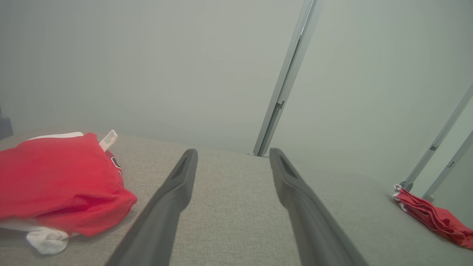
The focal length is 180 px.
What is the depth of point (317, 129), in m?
0.861
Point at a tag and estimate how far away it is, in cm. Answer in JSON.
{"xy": [111, 137], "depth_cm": 28.7}
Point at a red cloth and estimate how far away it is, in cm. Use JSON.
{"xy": [63, 190], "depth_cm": 19.0}
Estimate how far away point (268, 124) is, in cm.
81.1
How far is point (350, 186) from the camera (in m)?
0.510
